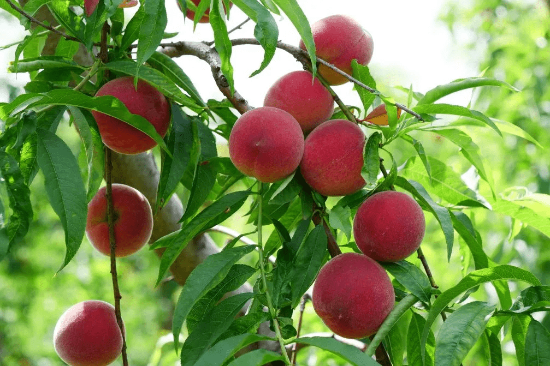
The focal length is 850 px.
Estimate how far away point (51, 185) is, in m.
0.675
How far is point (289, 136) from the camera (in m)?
0.770
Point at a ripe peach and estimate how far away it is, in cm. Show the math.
Location: (352, 295)
Edge pixels: (343, 253), (362, 337)
Size in the image = sqrt((362 - 343)^2 + (337 - 253)^2) = 86 px
Real size: about 7.5 cm
Distance = focal length * real size / size in the image = 850 * 7.5 / 86 = 74.1 cm
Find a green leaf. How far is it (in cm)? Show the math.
Location: (63, 189)
Edge pixels: (49, 131), (77, 249)
Size in the image = sqrt((77 - 49)^2 + (249 - 131)^2) = 121 px
Real size: about 9.8 cm
Distance = focal length * real size / size in the image = 850 * 9.8 / 121 = 68.8 cm
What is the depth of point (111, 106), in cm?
71.9
